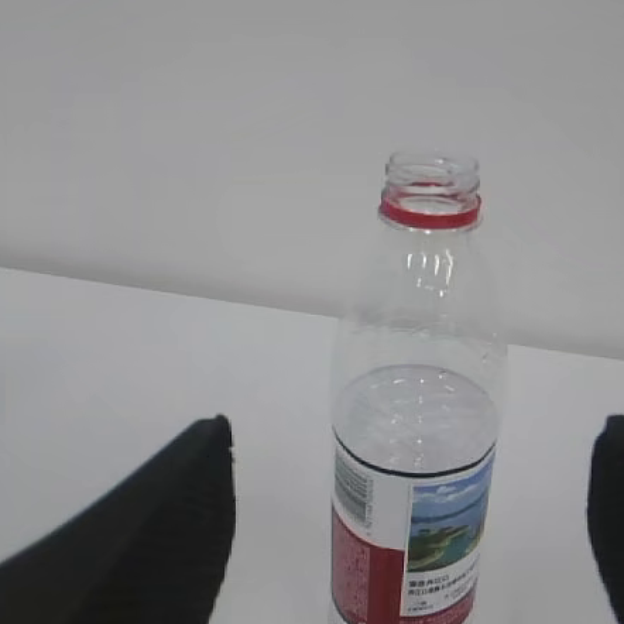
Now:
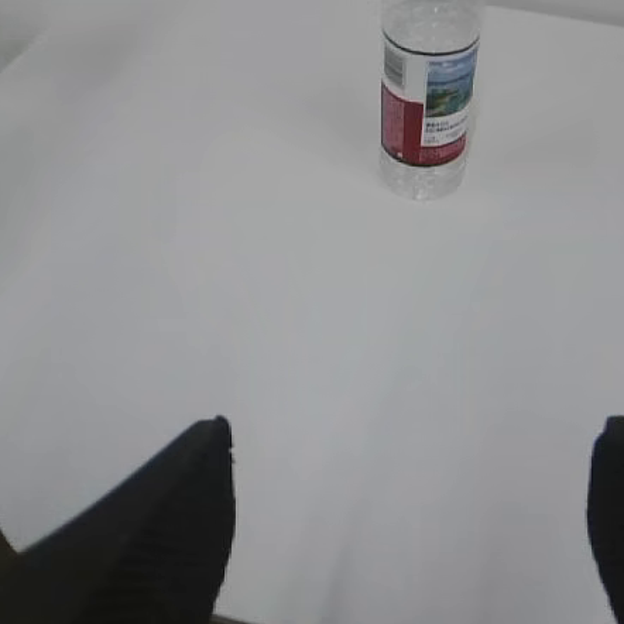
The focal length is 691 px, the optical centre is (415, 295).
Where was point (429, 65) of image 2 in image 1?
[415, 492]
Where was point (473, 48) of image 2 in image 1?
[489, 457]
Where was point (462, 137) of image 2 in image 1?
[470, 592]
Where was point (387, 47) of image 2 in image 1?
[341, 457]
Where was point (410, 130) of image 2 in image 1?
[380, 591]
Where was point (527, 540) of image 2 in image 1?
out of view
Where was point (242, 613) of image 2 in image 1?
out of view
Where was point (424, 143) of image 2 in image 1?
[406, 611]
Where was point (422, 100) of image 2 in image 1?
[403, 546]
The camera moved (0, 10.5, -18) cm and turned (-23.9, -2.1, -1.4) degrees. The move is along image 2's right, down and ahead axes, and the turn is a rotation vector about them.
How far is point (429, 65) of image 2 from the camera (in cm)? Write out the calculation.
Match in image 1: (415, 492)
Lens distortion: small
Without the rotation = (415, 492) rotated by (23.9, 2.1, 1.4) degrees = (439, 198)
Parallax in y = 198 − 65 = 133 px
Pixels from centre = 198 − 295 = -97 px
Depth = (focal length × move down − pixels from centre × move ahead) / parallax = (691 × 10.5 − (-97) × (-18)) / 133 = (7255.5 − 1746) / 133 = 5509.5 / 133 = 41.4 cm
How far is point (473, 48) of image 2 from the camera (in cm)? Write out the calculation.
Match in image 1: (489, 457)
Lens distortion: small
Without the rotation = (489, 457) rotated by (23.9, 2.1, 1.4) degrees = (514, 167)
Parallax in y = 167 − 48 = 119 px
Pixels from centre = 167 − 295 = -128 px
Depth = (focal length × move down − pixels from centre × move ahead) / parallax = (691 × 10.5 − (-128) × (-18)) / 119 = (7255.5 − 2304) / 119 = 4951.5 / 119 = 41.6 cm
